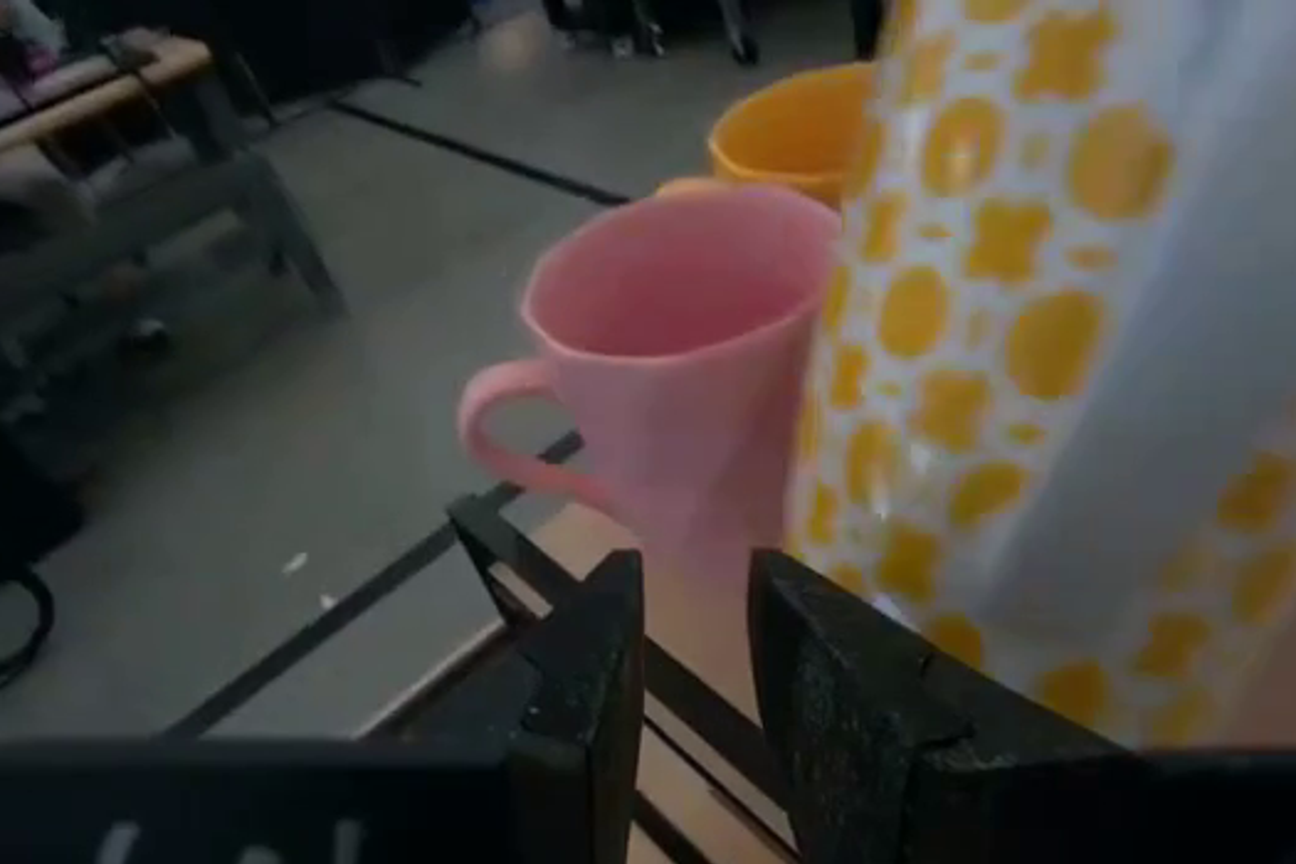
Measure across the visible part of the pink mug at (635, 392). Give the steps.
Real size ≈ 10.4 cm
Edges: (612, 518), (673, 185)
Size in pixels = √((673 - 612)² + (518 - 185)²) = 339 px
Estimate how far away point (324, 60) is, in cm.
430.0
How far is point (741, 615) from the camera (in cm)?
24.7
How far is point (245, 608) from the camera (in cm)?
176.4
